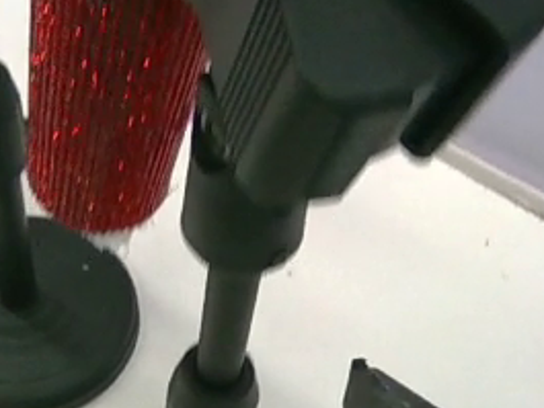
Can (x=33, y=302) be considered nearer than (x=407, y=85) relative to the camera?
No

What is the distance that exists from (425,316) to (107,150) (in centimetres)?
26.2

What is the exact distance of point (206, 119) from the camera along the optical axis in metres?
0.137

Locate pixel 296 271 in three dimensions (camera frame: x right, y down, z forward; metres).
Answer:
(0.012, 0.035, 0.415)

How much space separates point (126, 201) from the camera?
201mm

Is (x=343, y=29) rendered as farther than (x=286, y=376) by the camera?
No

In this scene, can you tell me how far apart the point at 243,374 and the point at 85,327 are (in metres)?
0.172

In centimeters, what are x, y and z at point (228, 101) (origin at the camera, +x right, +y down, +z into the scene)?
(-0.6, -1.4, 11.4)

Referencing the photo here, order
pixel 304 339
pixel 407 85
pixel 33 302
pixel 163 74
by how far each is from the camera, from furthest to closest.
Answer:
1. pixel 304 339
2. pixel 33 302
3. pixel 163 74
4. pixel 407 85

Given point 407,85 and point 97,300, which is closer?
point 407,85

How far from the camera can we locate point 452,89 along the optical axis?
10.5 cm

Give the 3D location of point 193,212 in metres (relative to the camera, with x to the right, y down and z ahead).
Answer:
(-0.014, 0.002, 0.147)

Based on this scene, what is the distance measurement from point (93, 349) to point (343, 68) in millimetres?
282

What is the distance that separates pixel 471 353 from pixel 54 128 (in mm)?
275

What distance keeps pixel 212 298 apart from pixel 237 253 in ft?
0.083

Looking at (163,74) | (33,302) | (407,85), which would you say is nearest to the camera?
(407,85)

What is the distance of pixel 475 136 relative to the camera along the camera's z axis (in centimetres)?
49.6

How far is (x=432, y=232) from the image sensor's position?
0.447m

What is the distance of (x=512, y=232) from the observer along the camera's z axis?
45.5 cm

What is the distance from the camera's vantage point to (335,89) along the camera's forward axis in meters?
0.093

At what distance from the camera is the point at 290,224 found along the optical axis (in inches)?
5.81

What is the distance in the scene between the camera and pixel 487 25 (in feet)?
0.333
